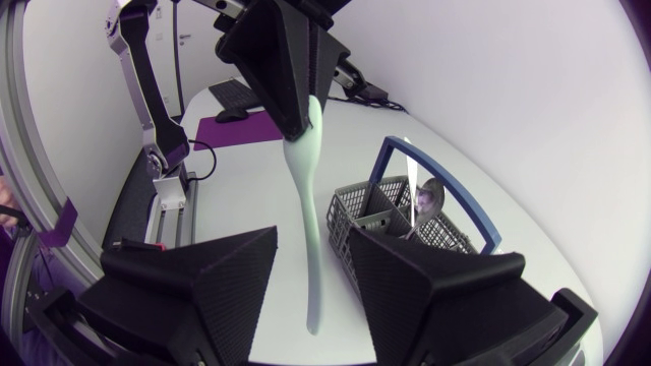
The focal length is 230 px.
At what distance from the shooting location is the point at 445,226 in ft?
1.028

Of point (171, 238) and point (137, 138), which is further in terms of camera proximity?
point (137, 138)

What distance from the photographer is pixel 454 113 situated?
77.4cm

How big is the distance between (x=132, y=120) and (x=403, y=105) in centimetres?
224.2

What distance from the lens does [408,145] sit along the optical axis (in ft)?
0.926

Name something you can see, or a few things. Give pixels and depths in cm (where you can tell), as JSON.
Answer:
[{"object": "spoon", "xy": [427, 193], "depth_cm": 28.0}, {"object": "green utensil", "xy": [312, 234]}]

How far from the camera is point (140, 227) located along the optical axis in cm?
119.7

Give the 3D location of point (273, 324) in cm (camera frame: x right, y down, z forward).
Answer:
(-6.2, 22.1, 27.6)

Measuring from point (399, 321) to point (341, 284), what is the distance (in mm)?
310

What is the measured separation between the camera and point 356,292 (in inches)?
12.81

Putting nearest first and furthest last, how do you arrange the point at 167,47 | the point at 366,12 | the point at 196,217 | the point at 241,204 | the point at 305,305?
the point at 305,305 → the point at 196,217 → the point at 241,204 → the point at 366,12 → the point at 167,47

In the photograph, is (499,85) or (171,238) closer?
(171,238)

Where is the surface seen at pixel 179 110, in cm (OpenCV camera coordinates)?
(-173.8, -77.8, 250.4)

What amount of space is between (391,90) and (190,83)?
2.371m

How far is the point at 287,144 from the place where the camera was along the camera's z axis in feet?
0.329

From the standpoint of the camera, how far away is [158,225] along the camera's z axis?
0.348 meters

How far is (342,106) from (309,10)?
35.87 inches

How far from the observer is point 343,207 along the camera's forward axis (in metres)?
0.324
